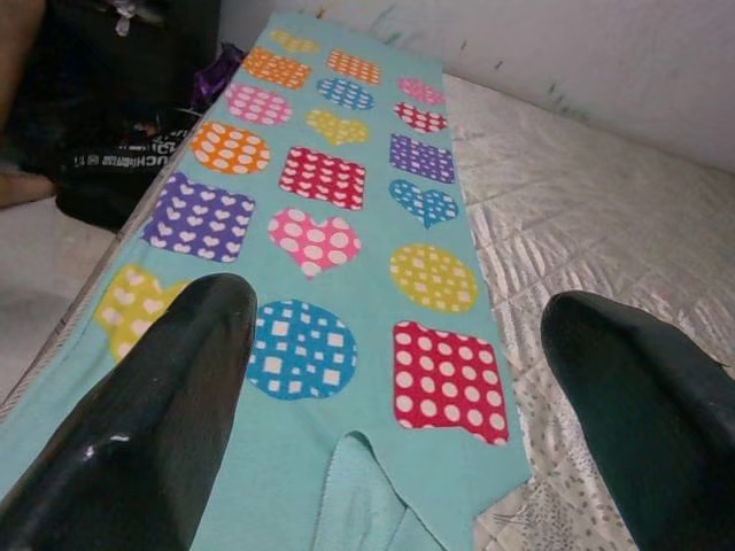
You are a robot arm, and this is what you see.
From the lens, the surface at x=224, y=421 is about 3.3 inches away.
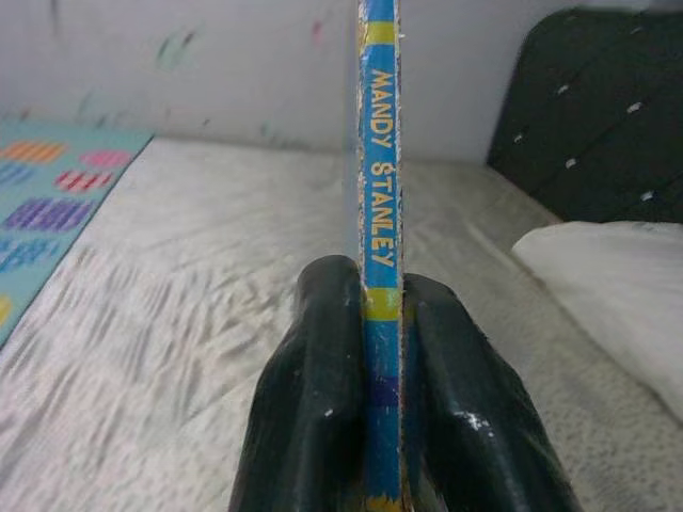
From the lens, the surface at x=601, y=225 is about 36.0 inches away.
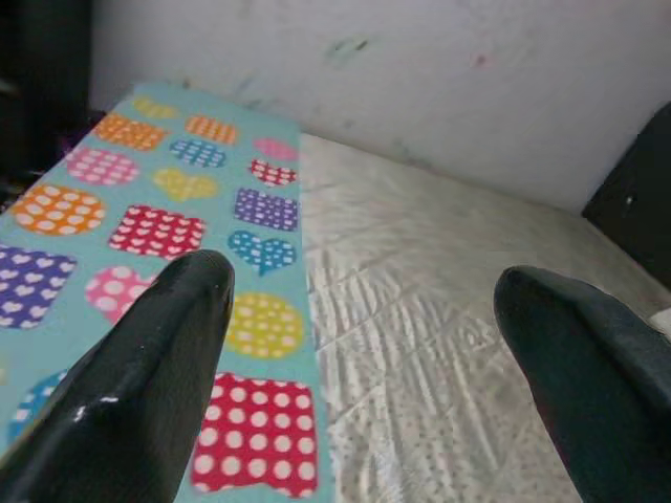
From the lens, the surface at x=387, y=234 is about 39.1 inches away.
